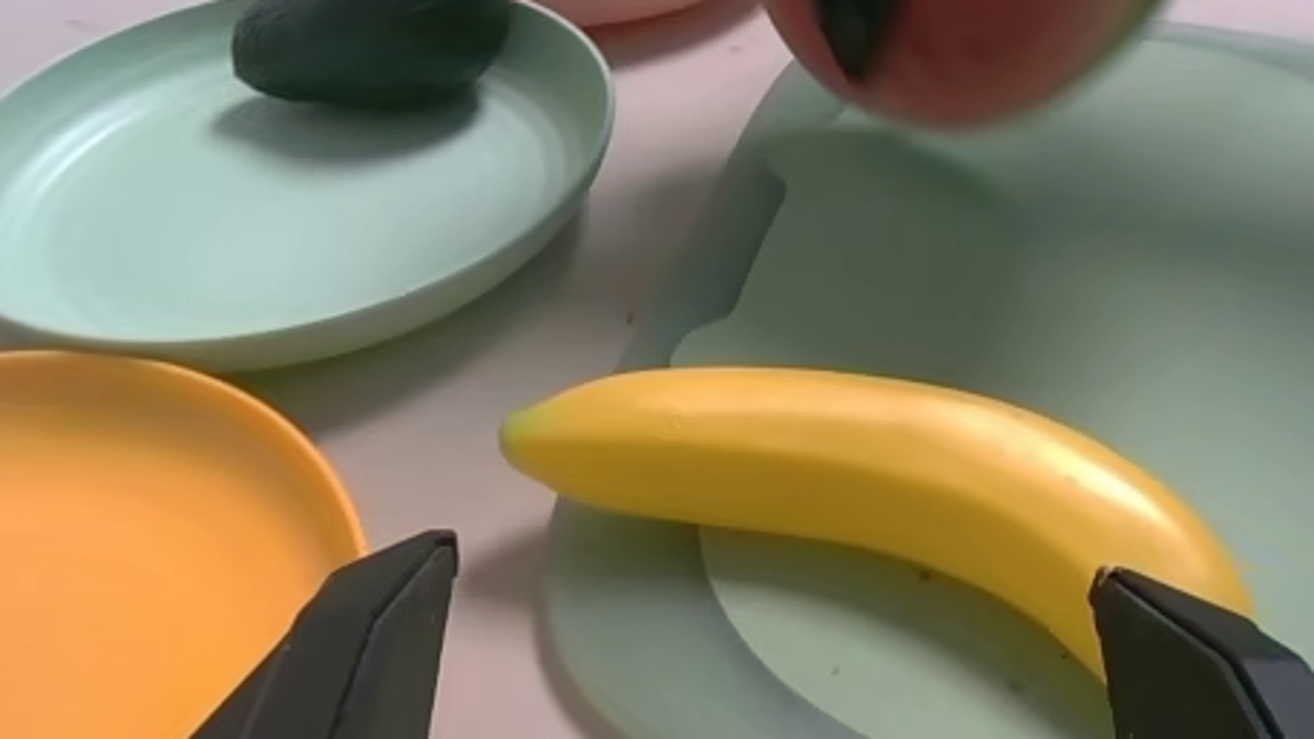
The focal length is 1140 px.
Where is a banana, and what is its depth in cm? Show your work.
Pixel: (979, 490)
Opposite edges: (588, 383), (1248, 606)
Apparent size = √((1248 − 588)² + (606 − 383)²) = 697 px
Actual size ≈ 13.4 cm
Depth = focal length × actual size ÷ apparent size = 1140 × 13.4 ÷ 697 = 21.9 cm
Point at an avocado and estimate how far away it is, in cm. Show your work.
Pixel: (389, 21)
Opposite edges: (248, 10), (510, 10)
Apparent size = 510 − 248 = 262 px
Actual size ≈ 8.5 cm
Depth = focal length × actual size ÷ apparent size = 1140 × 8.5 ÷ 262 = 37.0 cm
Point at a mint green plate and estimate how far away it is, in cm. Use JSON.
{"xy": [136, 202], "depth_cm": 35.0}
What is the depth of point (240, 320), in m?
0.310
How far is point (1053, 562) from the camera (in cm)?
21.1
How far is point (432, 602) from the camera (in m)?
0.117
